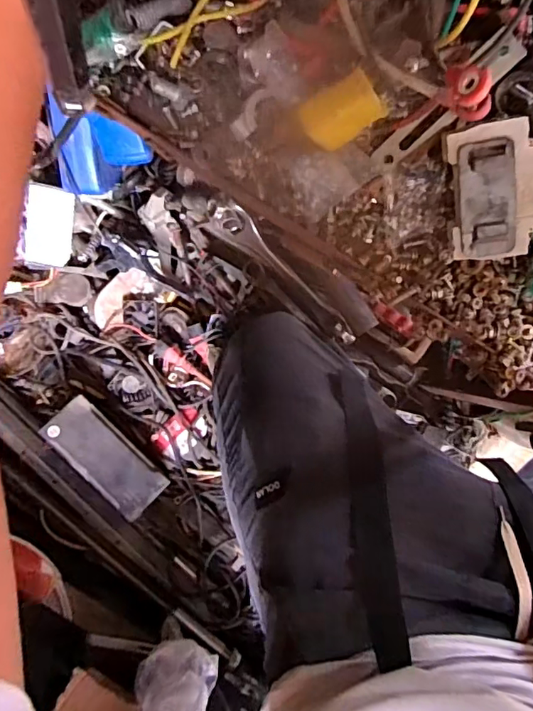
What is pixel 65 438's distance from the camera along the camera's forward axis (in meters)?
0.664

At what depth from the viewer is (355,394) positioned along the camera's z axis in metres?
0.523

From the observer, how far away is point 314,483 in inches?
18.46

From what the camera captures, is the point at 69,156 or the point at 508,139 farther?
the point at 69,156

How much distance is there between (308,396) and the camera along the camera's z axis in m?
0.509

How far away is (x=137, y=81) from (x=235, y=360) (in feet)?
0.995

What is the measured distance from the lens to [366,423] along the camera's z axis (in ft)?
1.637

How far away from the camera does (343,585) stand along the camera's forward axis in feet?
1.441

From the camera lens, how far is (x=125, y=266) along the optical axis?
26.52 inches

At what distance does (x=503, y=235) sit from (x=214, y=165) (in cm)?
18.1

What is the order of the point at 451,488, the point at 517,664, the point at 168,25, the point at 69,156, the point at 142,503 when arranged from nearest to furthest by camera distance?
the point at 168,25 < the point at 517,664 < the point at 451,488 < the point at 69,156 < the point at 142,503

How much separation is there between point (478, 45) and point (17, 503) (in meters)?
0.714

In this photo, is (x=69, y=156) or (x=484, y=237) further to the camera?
(x=69, y=156)

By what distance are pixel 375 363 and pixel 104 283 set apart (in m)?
0.393

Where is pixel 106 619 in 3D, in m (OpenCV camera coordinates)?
(-0.193, 0.318, 0.653)

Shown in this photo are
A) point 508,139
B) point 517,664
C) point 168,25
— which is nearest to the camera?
point 508,139

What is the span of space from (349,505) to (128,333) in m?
0.406

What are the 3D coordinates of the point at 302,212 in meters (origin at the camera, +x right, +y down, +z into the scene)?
(0.023, -0.091, 0.320)

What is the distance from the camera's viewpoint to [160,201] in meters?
0.647

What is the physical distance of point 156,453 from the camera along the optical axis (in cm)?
72.6

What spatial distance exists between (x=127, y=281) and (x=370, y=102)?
0.510 metres

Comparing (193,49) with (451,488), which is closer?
(193,49)

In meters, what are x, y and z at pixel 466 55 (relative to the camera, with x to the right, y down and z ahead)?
(0.113, -0.170, 0.274)
